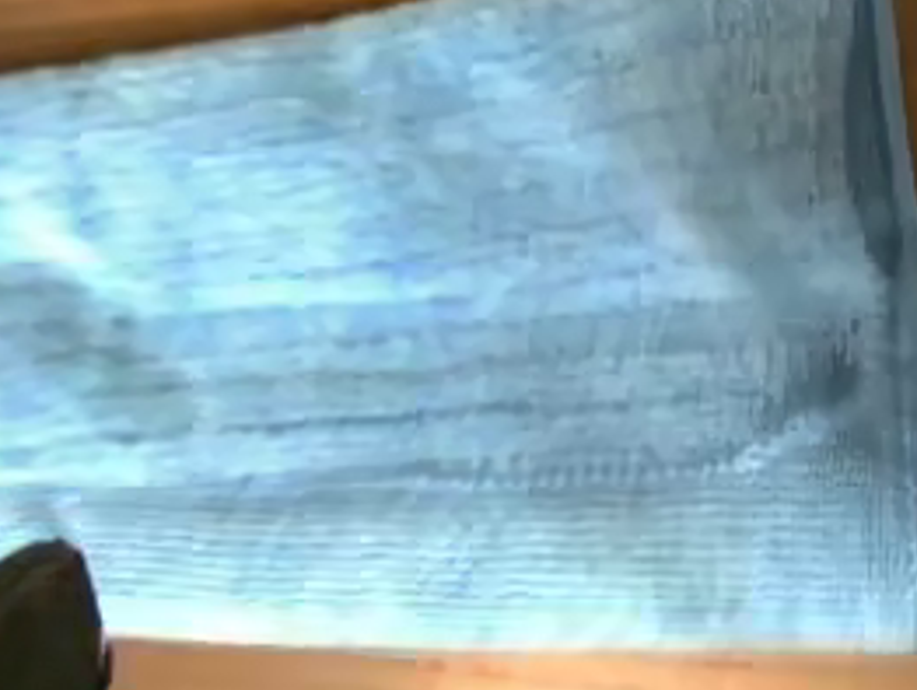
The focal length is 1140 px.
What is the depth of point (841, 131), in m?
0.177
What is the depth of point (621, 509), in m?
0.184
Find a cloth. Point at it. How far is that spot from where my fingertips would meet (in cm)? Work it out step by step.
Where the fingertips would meet: at (627, 633), depth ≈ 9.5 cm
Cloth: at (386, 313), depth ≈ 19.8 cm
Forward = object depth - fingertip depth = 19.8 - 9.5 = 10.3 cm
Right of the fingertips ≈ -4.2 cm
Down from the fingertips ≈ -1.8 cm
Total distance = √(forward² + right² + down²) = √(10.3² + (-4.2)² + (-1.8)²) = 11.3 cm
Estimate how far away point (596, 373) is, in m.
0.187
